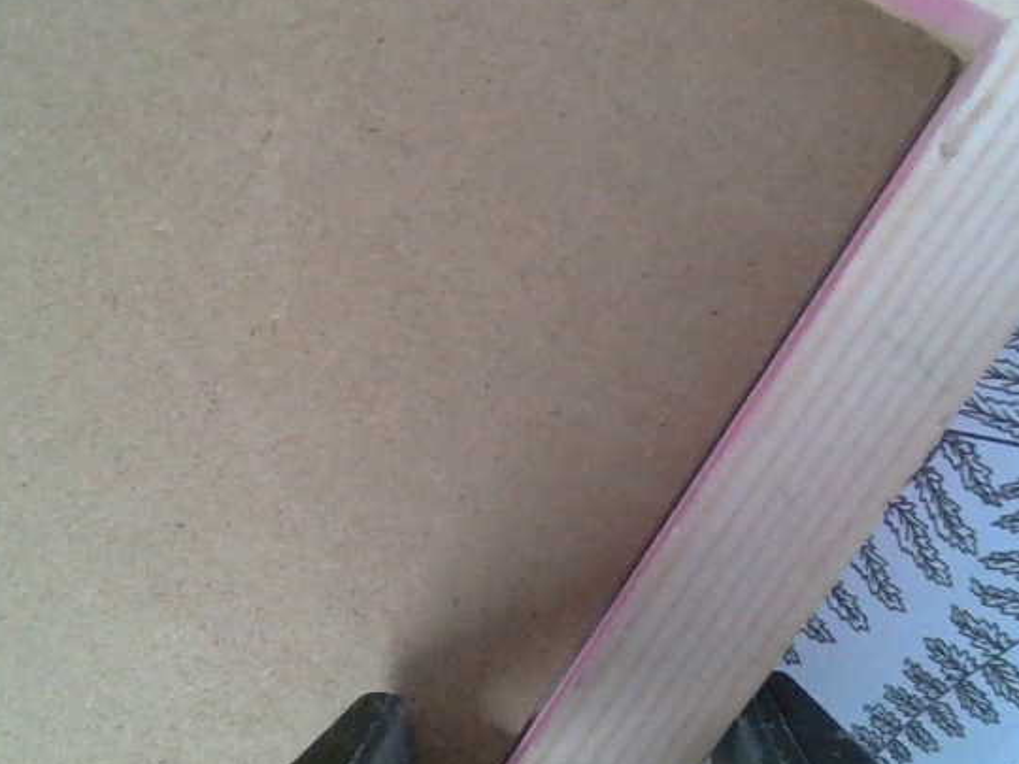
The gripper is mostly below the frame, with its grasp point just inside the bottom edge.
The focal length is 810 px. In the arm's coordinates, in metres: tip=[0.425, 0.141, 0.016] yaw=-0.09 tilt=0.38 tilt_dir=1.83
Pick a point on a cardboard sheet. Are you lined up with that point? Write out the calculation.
Cardboard sheet: at (272, 295)
Spot straight below the gripper: (555, 736)
Gap right in the picture ~ -0.035 m
Gap up in the picture ~ 0.052 m
Picture right, in the arm's axes = (cos(yaw), sin(yaw)) = (cos(-0.09), sin(-0.09)) = (0.996, -0.090)
Picture up, in the arm's axes = (-sin(yaw), cos(yaw)) = (0.090, 0.996)
Move = gap right * picture right + gap up * picture up = -0.035 * (0.996, -0.090) + 0.052 * (0.090, 0.996) = (-0.030, 0.055) m
New position = tip + move = (0.425, 0.141) + (-0.030, 0.055) = (0.395, 0.196) m
Distance to move = sqrt((-0.030)**2 + 0.055**2) = 0.063 m
Lined up (within 0.02 m)? 0.063 >= 0.02, so no
